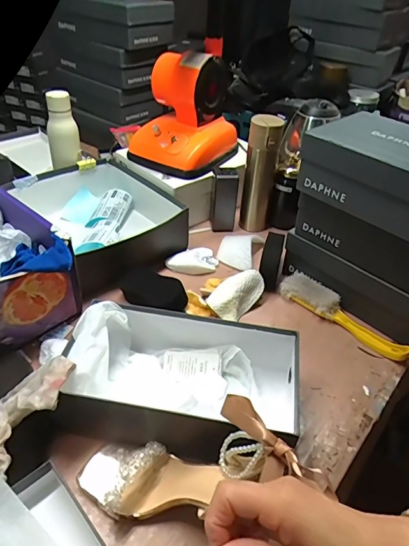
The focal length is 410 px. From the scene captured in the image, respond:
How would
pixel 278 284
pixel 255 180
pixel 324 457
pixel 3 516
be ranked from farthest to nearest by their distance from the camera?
pixel 255 180 → pixel 278 284 → pixel 324 457 → pixel 3 516

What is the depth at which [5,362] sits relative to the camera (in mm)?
559

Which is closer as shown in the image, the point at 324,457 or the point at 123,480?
the point at 123,480

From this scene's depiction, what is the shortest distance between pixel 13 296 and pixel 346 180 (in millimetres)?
490

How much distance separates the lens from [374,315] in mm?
671

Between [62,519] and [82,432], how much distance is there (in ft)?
0.33

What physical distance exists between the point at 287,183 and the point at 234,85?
1.320 feet

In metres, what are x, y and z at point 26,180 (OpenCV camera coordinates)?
(-0.371, -0.193, 0.843)

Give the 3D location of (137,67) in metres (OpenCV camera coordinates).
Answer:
(-0.167, -0.513, 1.015)

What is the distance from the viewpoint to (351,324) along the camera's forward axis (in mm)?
679

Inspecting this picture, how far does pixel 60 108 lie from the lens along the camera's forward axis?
848 mm

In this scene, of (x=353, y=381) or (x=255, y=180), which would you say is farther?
(x=255, y=180)

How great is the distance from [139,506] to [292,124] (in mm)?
839

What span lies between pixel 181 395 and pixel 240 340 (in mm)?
112

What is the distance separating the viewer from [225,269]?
788 millimetres

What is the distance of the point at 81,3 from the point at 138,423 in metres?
1.01

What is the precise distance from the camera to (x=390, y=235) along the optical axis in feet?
1.83

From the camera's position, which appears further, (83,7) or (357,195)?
(83,7)

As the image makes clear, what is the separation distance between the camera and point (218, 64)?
0.83m

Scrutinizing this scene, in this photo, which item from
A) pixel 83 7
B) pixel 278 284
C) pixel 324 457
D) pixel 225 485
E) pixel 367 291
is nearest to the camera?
pixel 225 485

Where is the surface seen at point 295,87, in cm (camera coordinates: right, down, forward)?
(25.9, -52.9, 115.8)

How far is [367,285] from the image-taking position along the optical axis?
2.141 feet

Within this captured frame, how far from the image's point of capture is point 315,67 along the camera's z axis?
1.16 meters
